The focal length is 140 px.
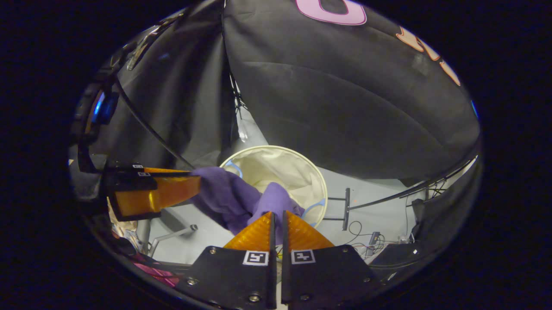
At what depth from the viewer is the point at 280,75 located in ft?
1.512

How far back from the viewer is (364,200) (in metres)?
0.756

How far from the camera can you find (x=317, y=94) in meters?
0.462

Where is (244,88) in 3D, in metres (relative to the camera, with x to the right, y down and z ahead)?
(-0.158, -0.386, 0.572)

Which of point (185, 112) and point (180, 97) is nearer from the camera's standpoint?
point (180, 97)

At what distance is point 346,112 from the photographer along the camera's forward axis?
456mm

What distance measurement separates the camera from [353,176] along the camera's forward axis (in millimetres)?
815

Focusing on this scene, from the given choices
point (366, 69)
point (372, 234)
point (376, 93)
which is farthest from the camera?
point (372, 234)

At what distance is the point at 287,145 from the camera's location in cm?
77.6

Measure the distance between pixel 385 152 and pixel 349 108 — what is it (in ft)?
0.957

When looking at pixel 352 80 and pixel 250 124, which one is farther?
pixel 250 124

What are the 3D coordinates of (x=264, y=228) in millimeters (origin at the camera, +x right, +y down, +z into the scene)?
(-11, 69, 104)

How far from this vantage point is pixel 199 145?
27.53 inches

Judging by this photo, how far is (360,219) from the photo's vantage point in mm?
694

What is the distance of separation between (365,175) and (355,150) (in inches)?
9.04

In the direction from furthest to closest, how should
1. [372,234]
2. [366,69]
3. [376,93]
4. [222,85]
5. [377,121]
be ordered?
[372,234] > [222,85] > [377,121] > [376,93] > [366,69]

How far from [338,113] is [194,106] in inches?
25.77

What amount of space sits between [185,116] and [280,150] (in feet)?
1.744

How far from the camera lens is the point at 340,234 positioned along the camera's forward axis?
669 mm

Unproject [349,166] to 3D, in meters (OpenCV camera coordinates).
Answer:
(0.398, 0.054, 0.677)

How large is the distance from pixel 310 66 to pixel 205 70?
444 mm

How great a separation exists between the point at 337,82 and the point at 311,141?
0.352m

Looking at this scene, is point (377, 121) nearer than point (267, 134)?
Yes
